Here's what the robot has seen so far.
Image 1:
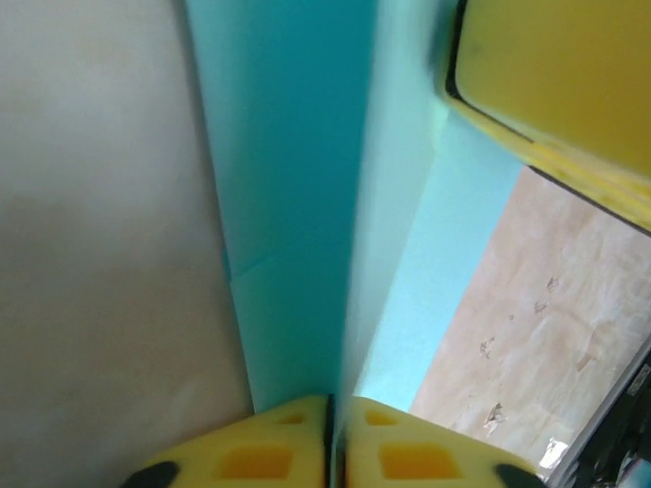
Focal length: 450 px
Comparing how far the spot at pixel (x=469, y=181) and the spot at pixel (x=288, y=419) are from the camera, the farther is the spot at pixel (x=469, y=181).
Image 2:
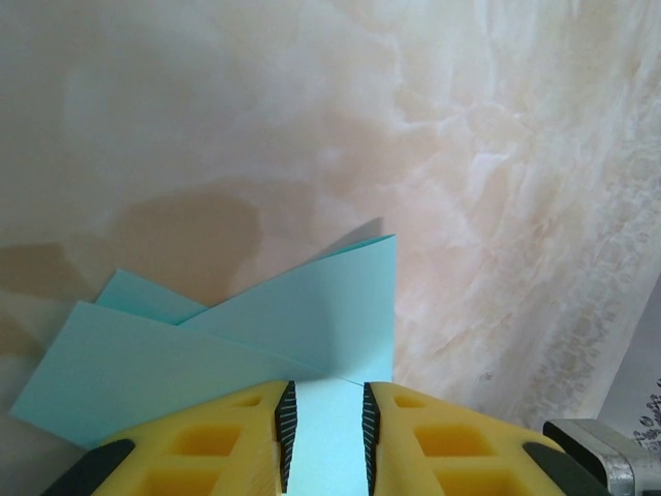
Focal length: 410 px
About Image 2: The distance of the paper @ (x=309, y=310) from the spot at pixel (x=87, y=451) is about 1.8 in.
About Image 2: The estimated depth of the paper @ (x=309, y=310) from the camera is 3.5 in.
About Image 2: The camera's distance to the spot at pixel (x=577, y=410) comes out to 15.6 in.
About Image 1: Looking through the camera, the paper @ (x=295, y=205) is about 2.9 in away.
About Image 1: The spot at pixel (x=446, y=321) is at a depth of 4.8 in.
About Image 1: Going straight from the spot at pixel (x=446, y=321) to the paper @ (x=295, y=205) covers 2.7 in.
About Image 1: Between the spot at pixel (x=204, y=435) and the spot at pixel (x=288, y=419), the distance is 0.6 in.
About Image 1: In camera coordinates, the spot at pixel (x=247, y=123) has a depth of 2.6 in.
